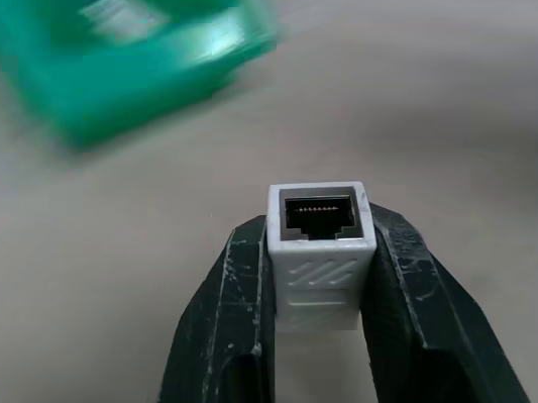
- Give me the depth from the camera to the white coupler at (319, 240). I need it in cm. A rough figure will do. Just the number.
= 8
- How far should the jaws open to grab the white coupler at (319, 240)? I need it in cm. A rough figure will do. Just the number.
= 2
